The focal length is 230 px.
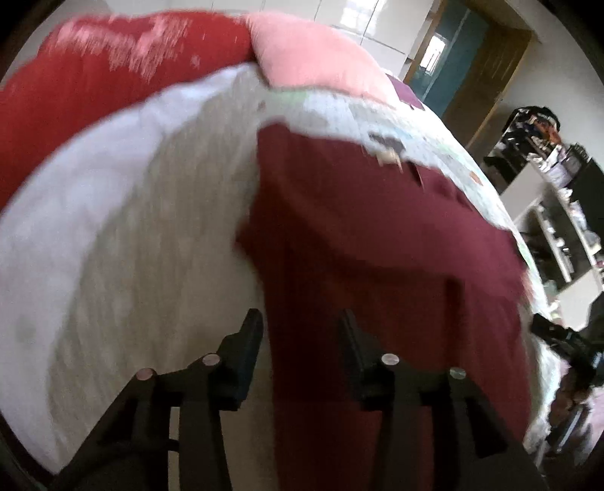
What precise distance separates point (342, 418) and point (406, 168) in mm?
322

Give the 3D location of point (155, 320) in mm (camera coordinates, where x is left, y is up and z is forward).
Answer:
(95, -43, 126)

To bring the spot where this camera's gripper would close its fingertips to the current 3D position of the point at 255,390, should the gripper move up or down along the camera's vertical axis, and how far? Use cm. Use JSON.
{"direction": "down", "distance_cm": 4.8}

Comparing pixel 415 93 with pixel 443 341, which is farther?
pixel 415 93

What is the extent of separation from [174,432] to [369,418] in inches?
4.69

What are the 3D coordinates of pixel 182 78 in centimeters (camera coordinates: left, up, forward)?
(23.0, 34.5, 31.1)

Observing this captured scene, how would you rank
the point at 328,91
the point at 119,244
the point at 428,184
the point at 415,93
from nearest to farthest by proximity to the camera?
the point at 119,244, the point at 428,184, the point at 328,91, the point at 415,93

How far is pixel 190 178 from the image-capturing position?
0.20m

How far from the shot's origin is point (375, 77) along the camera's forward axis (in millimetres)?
454

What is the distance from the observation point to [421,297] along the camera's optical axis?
173 millimetres

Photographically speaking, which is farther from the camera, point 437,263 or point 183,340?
point 437,263

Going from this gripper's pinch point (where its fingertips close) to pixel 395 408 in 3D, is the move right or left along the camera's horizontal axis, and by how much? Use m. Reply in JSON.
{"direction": "right", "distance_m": 0.027}

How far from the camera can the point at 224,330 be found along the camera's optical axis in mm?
138

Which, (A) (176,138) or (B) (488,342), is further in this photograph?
(A) (176,138)

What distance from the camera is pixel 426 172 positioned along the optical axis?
0.991 ft

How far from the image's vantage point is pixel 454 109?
203.3 cm

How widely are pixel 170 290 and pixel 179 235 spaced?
1.87 inches

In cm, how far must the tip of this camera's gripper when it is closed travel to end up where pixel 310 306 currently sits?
2.0

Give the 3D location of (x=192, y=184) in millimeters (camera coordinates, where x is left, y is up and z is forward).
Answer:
(103, 67, 197)

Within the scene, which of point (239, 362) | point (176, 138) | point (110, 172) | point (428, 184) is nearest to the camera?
point (239, 362)

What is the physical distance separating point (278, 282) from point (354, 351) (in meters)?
0.09

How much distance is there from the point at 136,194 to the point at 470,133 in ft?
9.24

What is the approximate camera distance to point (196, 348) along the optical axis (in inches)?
4.98

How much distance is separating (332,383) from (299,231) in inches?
4.24

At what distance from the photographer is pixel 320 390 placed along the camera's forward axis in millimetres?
122

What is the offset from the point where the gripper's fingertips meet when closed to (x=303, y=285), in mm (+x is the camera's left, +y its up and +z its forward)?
(-2, 14, 26)

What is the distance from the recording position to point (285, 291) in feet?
0.51
